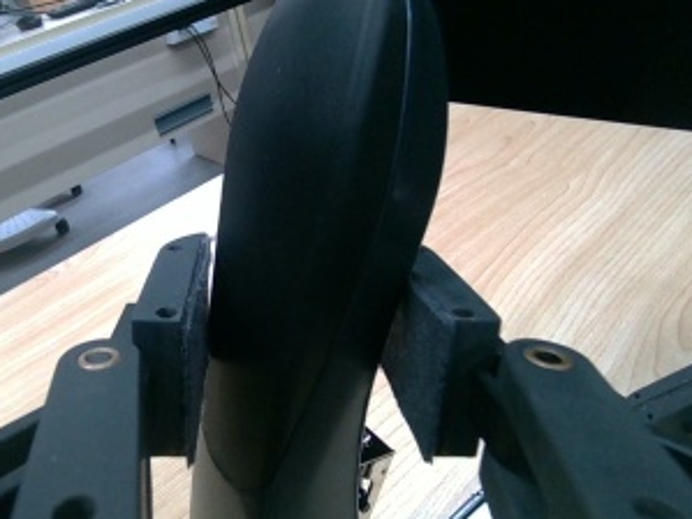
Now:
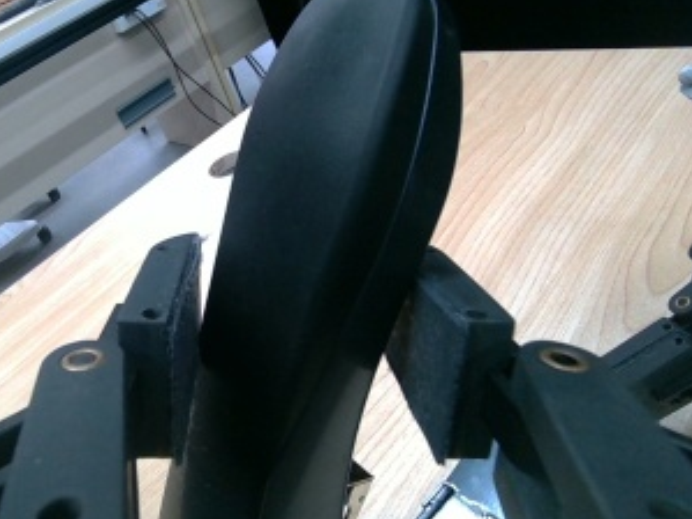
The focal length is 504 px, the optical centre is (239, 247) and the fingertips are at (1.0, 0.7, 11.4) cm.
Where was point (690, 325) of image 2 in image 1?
out of view
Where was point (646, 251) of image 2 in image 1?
[679, 311]
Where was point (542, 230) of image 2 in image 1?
[581, 280]
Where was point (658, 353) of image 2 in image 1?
out of view
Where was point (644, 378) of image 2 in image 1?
[676, 413]
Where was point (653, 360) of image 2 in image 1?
[687, 396]
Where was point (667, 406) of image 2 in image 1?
out of view
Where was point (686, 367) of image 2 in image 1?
out of view
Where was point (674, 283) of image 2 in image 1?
out of view
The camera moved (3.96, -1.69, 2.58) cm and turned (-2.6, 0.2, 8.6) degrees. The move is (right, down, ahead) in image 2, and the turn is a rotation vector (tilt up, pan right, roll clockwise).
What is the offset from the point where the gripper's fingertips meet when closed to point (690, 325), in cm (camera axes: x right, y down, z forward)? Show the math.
Same point in image 1: out of view, so can't triangulate
Estimated depth ~ 18.0 cm
Right of the camera ~ 16.3 cm
Down from the camera ~ 2.8 cm
Offset = (right, down, depth) - fingertips = (16.3, 2.8, 18.0) - (1.0, 0.7, 11.4) = (15.3, 2.1, 6.6) cm
Between the fingers? no
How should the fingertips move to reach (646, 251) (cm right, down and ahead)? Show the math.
Same point in image 1: (679, 311)
Lens distortion: small
Without the rotation = (679, 311) rotated by (2.6, -0.2, -8.6) degrees = (678, 222)
Parallax in x = 678 - 646 = 32 px
Pixels from centre = 678 - 239 = 439 px
Depth = (focal length * move right - pixels from centre * move ahead) / parallax = (504 * 3.96 - 439 * 2.58) / 32 = (1995.84 - 1132.62) / 32 = 863.22 / 32 = 27.0 cm
Right of the camera ~ 22.1 cm
Down from the camera ~ 0.2 cm
Offset = (right, down, depth) - fingertips = (22.1, 0.2, 27.0) - (1.0, 0.7, 11.4) = (21.1, -0.5, 15.6) cm
Between the fingers? no
